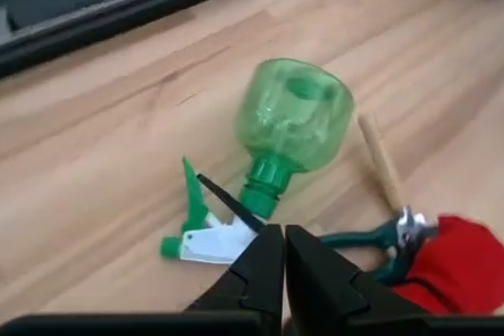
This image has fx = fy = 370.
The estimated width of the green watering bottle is 7.8 cm.
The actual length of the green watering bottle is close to 11.9 cm.
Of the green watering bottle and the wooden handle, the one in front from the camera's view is the green watering bottle.
